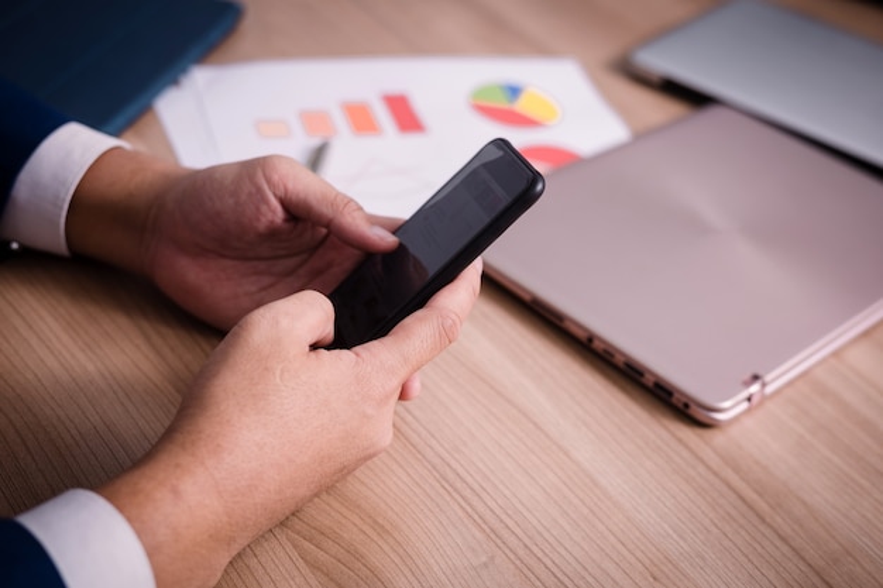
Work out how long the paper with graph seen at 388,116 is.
0.288 m
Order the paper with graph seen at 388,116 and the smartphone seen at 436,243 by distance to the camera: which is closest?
the smartphone
